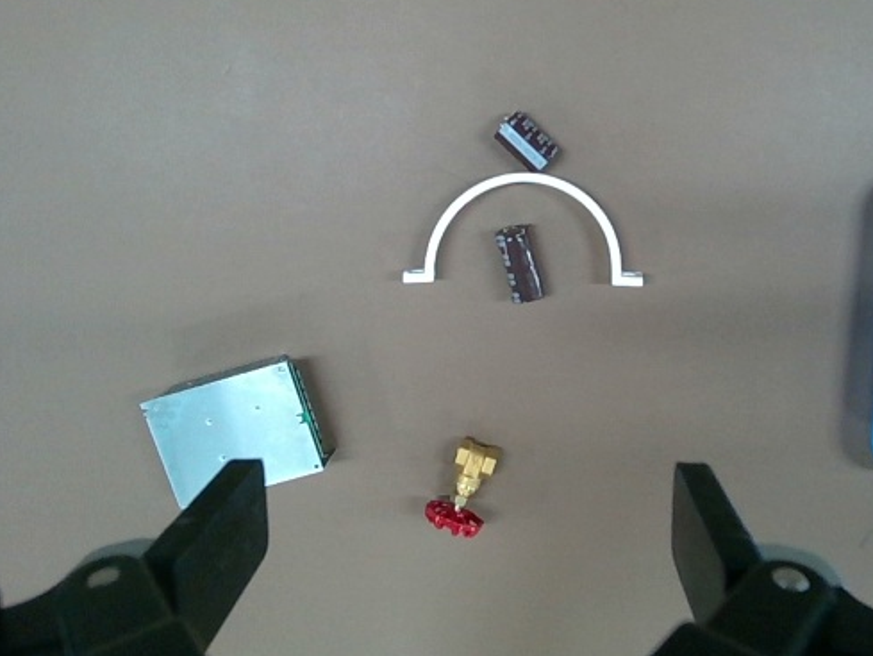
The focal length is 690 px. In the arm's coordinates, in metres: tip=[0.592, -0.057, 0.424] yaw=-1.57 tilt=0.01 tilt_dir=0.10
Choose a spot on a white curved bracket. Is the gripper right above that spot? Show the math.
White curved bracket: pixel (413, 276)
Going straight down, the gripper lands at: (502, 269)
Error right in the image ~ -0.073 m
Error up in the image ~ -0.002 m
Image right, in the arm's axes = (cos(yaw), sin(yaw)) = (cos(-1.57), sin(-1.57)) = (0.001, -1.000)
Image up, in the arm's axes = (-sin(yaw), cos(yaw)) = (1.000, 0.001)
Move = error right * image right + error up * image up = -0.073 * (0.001, -1.000) + (-0.002) * (1.000, 0.001) = (-0.002, 0.073) m
Goal = tip + move = (0.592, -0.057) + (-0.002, 0.073) = (0.590, 0.016) m
Distance to move = sqrt((-0.002)**2 + 0.073**2) = 0.073 m
Lined up (within 0.02 m)? 0.073 >= 0.02, so no
